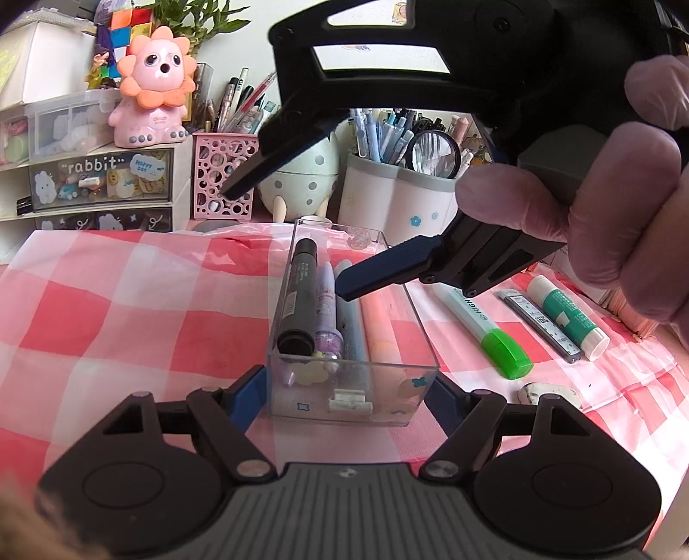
The picture puts the green highlighter at (482, 323) at a depth of 23cm.
The estimated depth of the pink lattice holder at (220, 172) from the camera is 31cm.
In this photo, of the black marker at (297, 297) and the glue stick at (569, 317), the one closer to the camera is the black marker.
distance from the white eraser at (532, 393) to the pink lattice holder at (220, 172) is roughly 35cm
